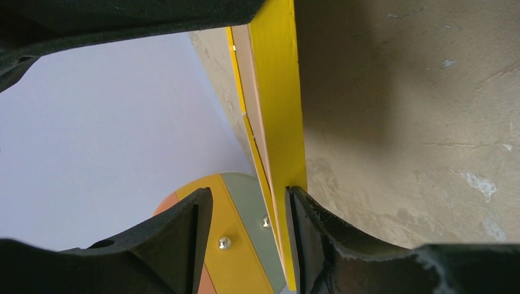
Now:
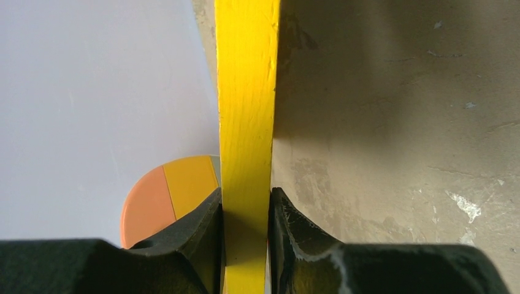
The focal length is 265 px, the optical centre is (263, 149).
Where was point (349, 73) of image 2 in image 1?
[322, 60]
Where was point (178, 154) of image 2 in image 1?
[199, 176]
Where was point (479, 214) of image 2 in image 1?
[494, 190]
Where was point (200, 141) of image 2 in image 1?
[218, 159]
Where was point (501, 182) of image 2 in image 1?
[509, 147]
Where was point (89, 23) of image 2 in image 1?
[100, 74]
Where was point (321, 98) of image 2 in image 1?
[306, 93]
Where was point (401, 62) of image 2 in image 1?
[365, 34]
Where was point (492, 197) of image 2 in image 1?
[503, 167]
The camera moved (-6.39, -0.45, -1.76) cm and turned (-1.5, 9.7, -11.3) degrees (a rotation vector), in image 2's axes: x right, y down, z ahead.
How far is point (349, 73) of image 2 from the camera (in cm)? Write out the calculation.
Match in image 1: (322, 60)
Lens distortion: small
Without the rotation = (322, 60) rotated by (1.5, -9.7, 11.3) degrees = (293, 64)
Parallax in x = 293 - 349 = -56 px
Pixels from centre = 293 - 263 = 30 px
Depth = (focal length * move right - pixels from centre * move ahead) / parallax = (265 * (-6.39) - 30 * (-1.76)) / (-56) = (-1693.35 - (-52.8)) / (-56) = -1640.55 / (-56) = 29.3 cm
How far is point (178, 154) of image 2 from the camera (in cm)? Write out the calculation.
Match in image 1: (199, 176)
Lens distortion: small
Without the rotation = (199, 176) rotated by (1.5, -9.7, 11.3) degrees = (146, 152)
Parallax in x = 146 - 178 = -32 px
Pixels from centre = 146 - 263 = -117 px
Depth = (focal length * move right - pixels from centre * move ahead) / parallax = (265 * (-6.39) - (-117) * (-1.76)) / (-32) = (-1693.35 - 205.92) / (-32) = -1899.27 / (-32) = 59.4 cm
